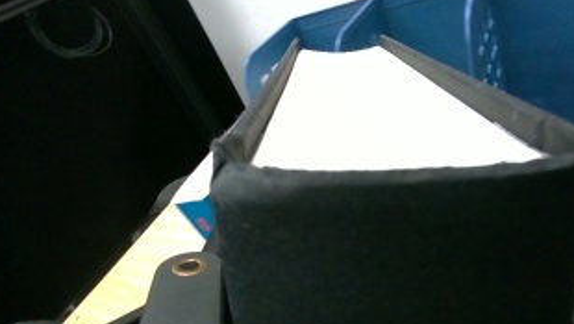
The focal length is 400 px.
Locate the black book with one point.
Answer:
[411, 256]

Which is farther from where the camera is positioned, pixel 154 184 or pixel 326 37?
pixel 154 184

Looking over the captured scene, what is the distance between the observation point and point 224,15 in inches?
70.30

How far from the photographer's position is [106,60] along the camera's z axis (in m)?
1.631

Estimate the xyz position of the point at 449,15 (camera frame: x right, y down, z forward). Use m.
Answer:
(0.119, -0.107, 0.288)

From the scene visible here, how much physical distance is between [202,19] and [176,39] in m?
0.260

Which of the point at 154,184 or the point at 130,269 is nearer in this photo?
the point at 130,269

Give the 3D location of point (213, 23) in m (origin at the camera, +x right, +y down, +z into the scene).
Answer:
(-0.319, -0.615, 1.829)

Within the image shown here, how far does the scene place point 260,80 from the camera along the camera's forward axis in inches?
12.81

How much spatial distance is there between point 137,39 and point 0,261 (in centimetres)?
94.8

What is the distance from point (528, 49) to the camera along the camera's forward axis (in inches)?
10.78

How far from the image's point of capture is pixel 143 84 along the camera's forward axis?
1.746m

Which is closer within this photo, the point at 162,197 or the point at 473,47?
the point at 473,47

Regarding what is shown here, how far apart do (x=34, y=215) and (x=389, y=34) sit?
1.521 metres

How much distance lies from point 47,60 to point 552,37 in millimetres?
1601

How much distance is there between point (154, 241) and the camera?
0.712m

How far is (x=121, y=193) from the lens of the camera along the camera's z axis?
1.715m

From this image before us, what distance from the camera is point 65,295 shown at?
1.590 m
